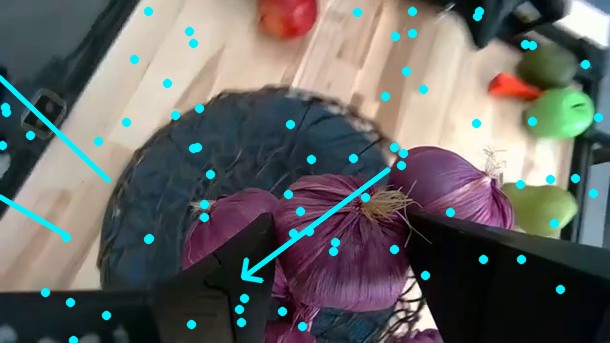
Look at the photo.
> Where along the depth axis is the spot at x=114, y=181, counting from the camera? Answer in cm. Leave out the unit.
35.9
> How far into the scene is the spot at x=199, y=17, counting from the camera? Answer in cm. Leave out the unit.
41.6
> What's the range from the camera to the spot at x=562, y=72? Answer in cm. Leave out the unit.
49.2
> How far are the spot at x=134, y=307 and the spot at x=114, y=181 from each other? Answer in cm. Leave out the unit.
38.6
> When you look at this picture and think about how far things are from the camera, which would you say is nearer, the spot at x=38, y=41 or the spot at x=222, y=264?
spot at x=222, y=264
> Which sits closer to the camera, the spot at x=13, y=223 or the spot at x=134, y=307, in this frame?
spot at x=134, y=307
